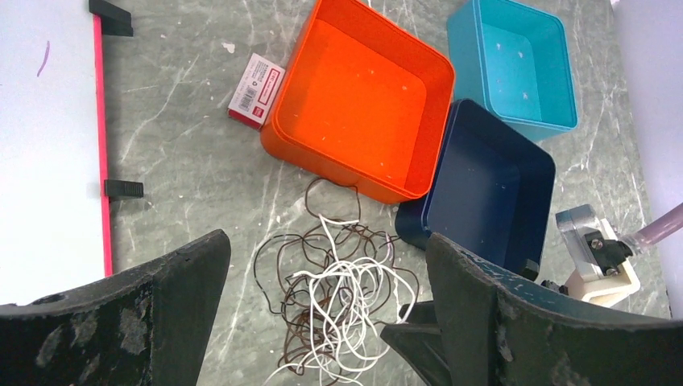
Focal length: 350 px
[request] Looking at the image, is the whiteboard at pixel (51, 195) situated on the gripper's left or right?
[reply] Left
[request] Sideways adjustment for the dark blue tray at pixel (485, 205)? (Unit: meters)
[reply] 0.205m to the right
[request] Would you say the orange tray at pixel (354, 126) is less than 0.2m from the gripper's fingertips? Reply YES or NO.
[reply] NO
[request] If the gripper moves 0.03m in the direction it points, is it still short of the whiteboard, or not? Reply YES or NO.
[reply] YES
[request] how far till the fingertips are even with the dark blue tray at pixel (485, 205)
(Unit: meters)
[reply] 0.216m
